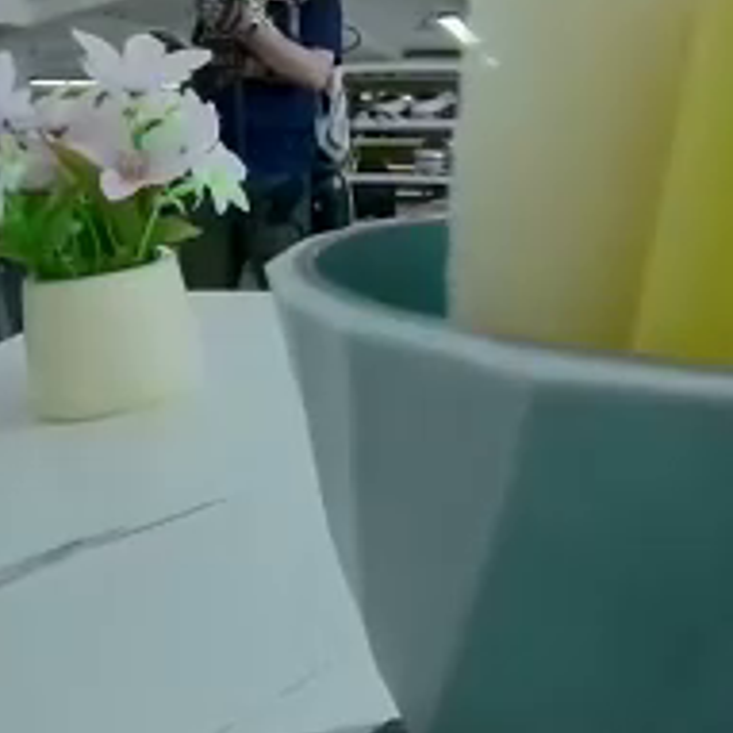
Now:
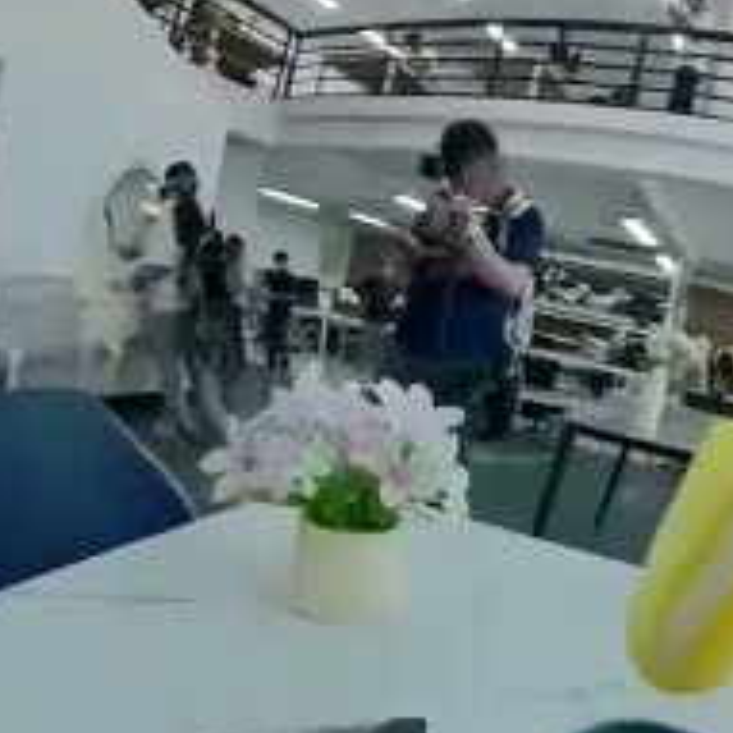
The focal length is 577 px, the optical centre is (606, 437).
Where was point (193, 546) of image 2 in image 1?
out of view
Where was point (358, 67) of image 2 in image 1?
out of view
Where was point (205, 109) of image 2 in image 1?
out of view
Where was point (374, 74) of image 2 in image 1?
out of view
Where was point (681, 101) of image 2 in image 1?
out of view
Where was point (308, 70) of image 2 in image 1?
out of view
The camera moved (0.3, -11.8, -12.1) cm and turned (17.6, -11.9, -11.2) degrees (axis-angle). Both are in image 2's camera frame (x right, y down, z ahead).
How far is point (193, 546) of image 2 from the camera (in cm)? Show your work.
Same point in image 1: out of view, so can't triangulate
Depth by eye ≈ 47.1 cm
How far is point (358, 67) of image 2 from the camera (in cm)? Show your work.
Same point in image 1: out of view, so can't triangulate
Depth by eye ≈ 496.4 cm
